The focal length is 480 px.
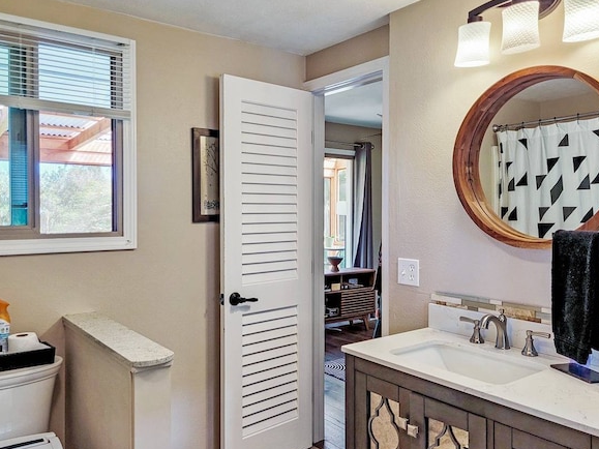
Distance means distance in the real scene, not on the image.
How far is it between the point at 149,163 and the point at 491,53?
1618 millimetres

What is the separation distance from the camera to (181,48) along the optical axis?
8.05 ft

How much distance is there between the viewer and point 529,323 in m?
1.74

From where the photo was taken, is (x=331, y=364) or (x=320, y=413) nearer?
(x=320, y=413)

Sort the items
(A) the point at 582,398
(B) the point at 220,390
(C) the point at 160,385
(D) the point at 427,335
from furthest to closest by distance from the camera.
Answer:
(B) the point at 220,390, (D) the point at 427,335, (C) the point at 160,385, (A) the point at 582,398

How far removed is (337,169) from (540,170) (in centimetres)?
462

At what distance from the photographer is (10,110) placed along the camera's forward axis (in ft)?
6.69

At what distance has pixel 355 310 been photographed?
5575mm

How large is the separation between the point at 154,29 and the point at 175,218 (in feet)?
3.09

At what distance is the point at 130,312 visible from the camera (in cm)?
231

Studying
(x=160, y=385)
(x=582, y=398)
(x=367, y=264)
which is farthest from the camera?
(x=367, y=264)

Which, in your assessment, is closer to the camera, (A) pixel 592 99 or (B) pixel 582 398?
(B) pixel 582 398

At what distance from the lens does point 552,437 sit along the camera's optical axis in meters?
1.20

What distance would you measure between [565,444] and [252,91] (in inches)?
81.2

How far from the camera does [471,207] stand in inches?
76.3

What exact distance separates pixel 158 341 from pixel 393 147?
152cm

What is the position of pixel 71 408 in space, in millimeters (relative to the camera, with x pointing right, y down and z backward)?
(-997, 805, -2070)

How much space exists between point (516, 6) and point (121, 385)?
1.89m

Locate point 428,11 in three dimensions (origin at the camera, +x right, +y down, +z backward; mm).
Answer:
(571, -939, -2116)

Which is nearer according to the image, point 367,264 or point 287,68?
point 287,68

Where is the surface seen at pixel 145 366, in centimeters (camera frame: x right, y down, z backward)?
(-48, 45, -149)

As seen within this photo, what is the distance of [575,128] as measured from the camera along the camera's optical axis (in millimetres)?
1690

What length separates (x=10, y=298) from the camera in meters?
1.99
